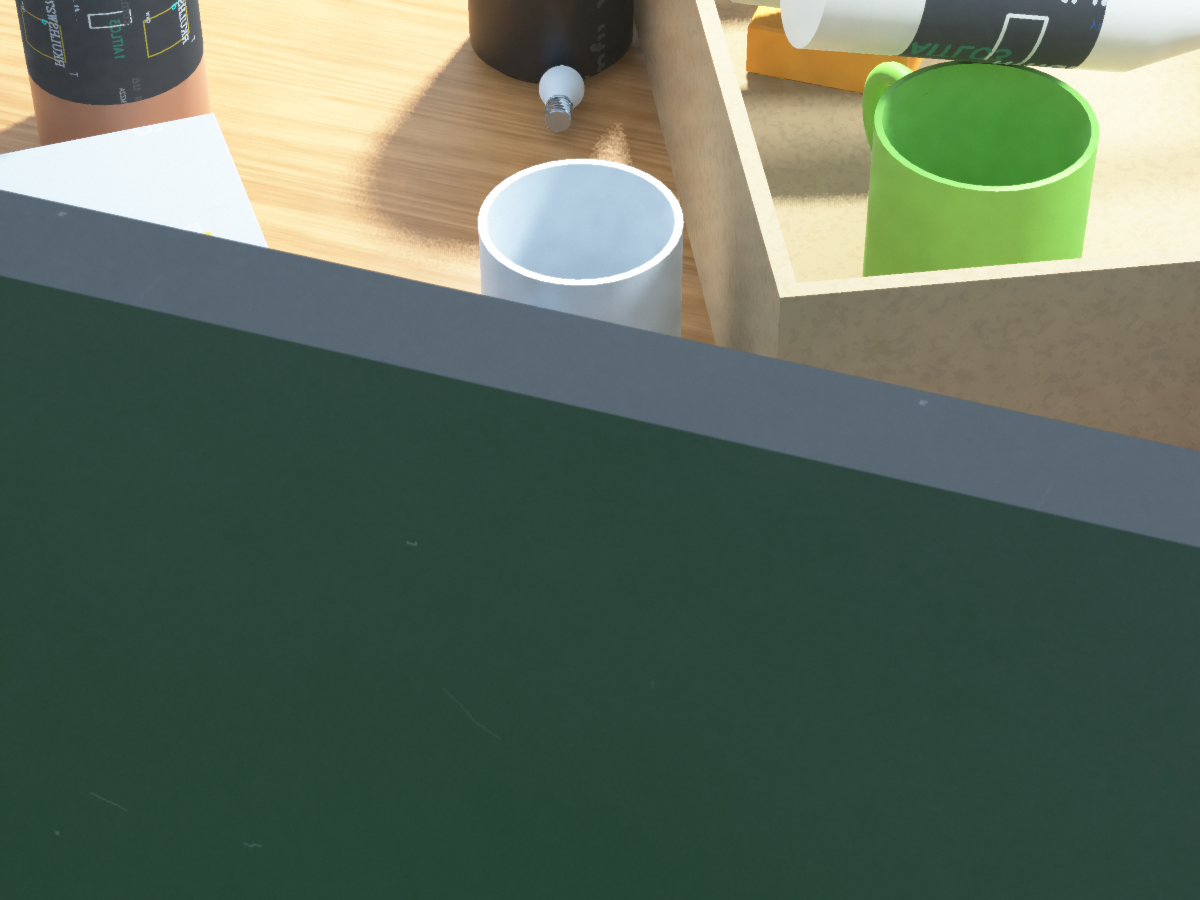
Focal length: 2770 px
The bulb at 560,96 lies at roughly 121.4 centimeters from the camera.
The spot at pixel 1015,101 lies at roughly 112.4 centimeters from the camera.
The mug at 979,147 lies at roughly 114.4 centimeters from the camera.
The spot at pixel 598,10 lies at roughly 122.3 centimeters from the camera.
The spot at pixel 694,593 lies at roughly 43.1 centimeters from the camera.
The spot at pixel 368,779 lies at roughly 49.1 centimeters from the camera.
